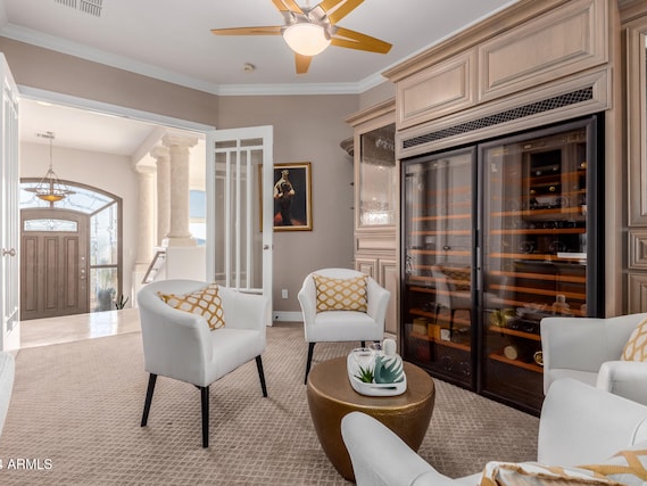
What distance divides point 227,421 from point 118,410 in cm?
72

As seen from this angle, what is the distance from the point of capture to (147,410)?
2.12 metres

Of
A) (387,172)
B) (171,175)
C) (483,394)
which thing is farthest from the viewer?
(171,175)

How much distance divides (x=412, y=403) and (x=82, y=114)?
648 centimetres

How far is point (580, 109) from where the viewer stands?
2.00 metres

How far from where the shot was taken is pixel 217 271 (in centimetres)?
447

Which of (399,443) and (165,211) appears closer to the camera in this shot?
(399,443)

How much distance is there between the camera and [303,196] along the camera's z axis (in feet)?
15.2

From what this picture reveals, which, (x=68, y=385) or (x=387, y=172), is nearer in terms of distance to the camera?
(x=68, y=385)

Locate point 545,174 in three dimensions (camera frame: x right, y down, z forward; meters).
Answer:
(1.39, -0.43, 2.31)

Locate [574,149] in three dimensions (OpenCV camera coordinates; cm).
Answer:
(145, -54, 213)

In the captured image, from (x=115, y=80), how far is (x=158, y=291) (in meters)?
2.82

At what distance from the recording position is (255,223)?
14.8ft

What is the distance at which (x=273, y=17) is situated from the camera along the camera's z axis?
10.5 feet

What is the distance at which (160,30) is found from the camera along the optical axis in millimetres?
3426

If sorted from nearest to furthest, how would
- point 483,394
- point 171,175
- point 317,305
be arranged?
point 483,394 < point 317,305 < point 171,175

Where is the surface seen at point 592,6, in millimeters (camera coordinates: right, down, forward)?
(1438, -1261, 1962)

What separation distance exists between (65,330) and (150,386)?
10.0 ft

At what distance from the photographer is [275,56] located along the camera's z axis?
12.7 ft

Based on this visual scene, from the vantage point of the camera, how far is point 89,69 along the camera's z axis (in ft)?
12.5

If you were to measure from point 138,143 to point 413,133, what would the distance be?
21.4ft

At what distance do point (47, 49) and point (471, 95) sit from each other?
12.5 ft

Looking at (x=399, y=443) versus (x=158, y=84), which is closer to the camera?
(x=399, y=443)
